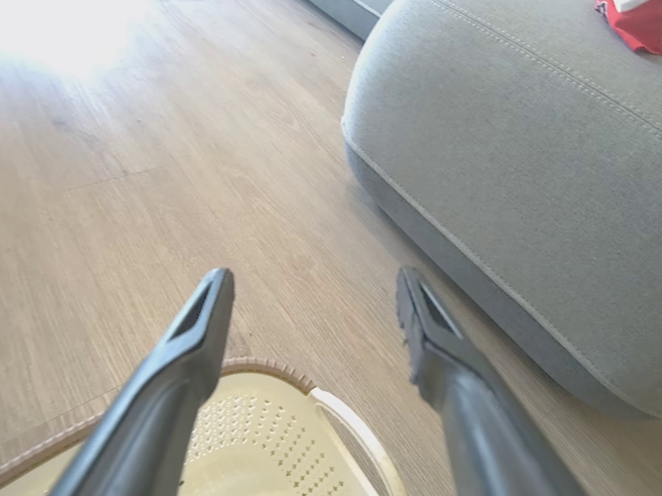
- How much extra depth does the spot at pixel (538, 292) have over the spot at pixel (551, 141)?
Options: 6 cm | 12 cm
- 6 cm
- Checking: how far is the spot at pixel (498, 33) from my camera right now?
Options: 281 cm | 148 cm | 41 cm | 78 cm
- 41 cm
- Estimate the distance between the camera and the spot at pixel (306, 75).
Options: 419 cm | 893 cm | 92 cm | 196 cm
- 92 cm
- Compare the depth of the spot at pixel (170, 154) and the spot at pixel (429, 133). Which is farther?
Options: the spot at pixel (170, 154) | the spot at pixel (429, 133)
- the spot at pixel (170, 154)
- camera to the spot at pixel (90, 256) distance pls
Options: 24 cm | 52 cm
- 52 cm
- What's the straight distance from the spot at pixel (538, 292) over to the spot at pixel (429, 133)?
Options: 22 cm | 48 cm | 103 cm
- 22 cm
